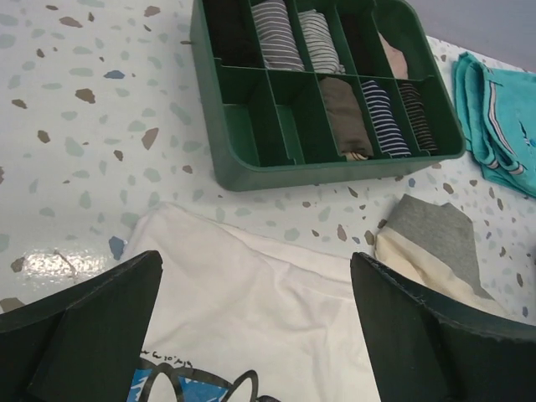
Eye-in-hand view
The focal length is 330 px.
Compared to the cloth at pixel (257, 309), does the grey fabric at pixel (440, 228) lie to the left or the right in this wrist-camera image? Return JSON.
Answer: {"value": "right"}
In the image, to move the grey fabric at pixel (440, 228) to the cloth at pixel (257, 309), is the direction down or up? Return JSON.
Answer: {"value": "down"}
